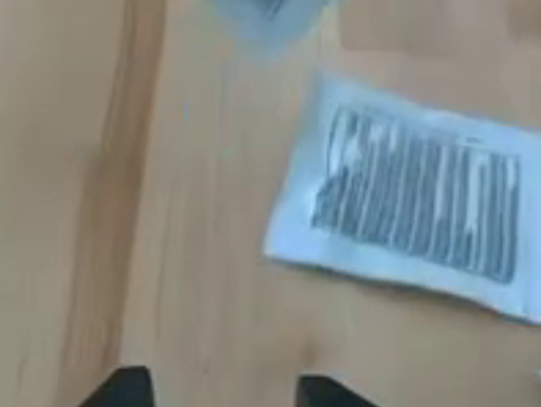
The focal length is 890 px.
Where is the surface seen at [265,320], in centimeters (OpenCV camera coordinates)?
(-0.2, 2.2, 16.5)

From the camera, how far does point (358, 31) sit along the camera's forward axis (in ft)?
0.744

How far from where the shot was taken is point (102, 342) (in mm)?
157

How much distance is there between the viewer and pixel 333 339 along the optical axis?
0.540 ft

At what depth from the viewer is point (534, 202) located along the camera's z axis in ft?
0.634

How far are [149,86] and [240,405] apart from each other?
84 millimetres

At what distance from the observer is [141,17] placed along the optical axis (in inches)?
8.69

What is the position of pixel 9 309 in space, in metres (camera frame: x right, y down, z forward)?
(-0.048, 0.019, 0.159)

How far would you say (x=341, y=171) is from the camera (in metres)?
0.188

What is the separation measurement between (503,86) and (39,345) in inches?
4.96

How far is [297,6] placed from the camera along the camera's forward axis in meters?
0.157

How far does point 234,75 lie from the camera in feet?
0.691

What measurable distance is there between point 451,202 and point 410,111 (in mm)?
27

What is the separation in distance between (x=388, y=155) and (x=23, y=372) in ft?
0.290

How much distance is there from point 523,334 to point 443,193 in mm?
34

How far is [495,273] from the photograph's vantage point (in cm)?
17.8

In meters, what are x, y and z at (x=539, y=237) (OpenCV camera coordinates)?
(0.053, 0.007, 0.187)
